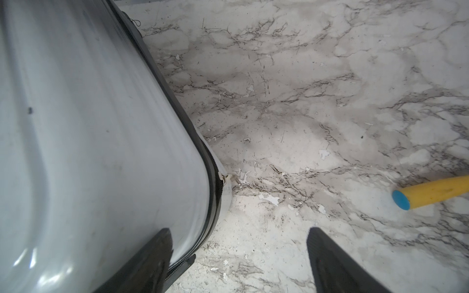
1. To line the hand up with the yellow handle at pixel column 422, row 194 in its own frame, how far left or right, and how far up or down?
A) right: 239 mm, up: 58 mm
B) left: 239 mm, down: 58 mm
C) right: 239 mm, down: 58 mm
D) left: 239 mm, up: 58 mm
C
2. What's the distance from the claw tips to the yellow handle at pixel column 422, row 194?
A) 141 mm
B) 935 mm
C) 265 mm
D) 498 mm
C
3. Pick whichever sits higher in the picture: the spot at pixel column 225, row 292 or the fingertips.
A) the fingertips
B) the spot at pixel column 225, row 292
A
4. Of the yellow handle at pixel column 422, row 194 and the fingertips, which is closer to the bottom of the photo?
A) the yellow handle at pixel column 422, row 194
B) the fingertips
B
